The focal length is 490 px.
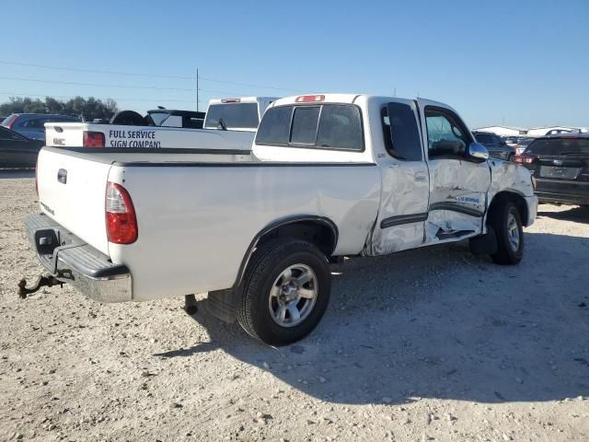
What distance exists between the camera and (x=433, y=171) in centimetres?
488

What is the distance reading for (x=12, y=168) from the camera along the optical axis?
558 inches

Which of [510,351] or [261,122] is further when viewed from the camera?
[261,122]

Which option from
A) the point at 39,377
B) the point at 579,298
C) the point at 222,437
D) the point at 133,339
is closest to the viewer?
the point at 222,437

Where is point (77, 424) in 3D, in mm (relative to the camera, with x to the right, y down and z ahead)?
(-1223, 1150, 2760)

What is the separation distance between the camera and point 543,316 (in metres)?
4.59

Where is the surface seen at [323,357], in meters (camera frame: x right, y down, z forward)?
(0.22, 1.02, 3.65)

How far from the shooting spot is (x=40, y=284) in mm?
3670

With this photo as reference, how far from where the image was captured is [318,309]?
12.9 feet

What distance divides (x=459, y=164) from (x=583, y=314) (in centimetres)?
189

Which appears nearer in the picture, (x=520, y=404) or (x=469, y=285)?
(x=520, y=404)

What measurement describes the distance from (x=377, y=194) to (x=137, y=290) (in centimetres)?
217

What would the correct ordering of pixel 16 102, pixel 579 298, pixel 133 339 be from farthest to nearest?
pixel 16 102
pixel 579 298
pixel 133 339

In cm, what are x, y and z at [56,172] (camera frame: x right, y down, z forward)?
(-179, -36, 368)

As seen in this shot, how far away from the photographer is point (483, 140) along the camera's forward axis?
1961cm

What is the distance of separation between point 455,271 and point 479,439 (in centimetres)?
326

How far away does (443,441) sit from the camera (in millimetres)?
2756

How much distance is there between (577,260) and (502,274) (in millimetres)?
1523

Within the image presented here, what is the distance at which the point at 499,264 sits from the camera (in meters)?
6.14

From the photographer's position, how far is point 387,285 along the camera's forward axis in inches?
206

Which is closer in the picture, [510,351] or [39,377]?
[39,377]

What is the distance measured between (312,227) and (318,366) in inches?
43.3

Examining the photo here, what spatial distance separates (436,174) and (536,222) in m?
5.45
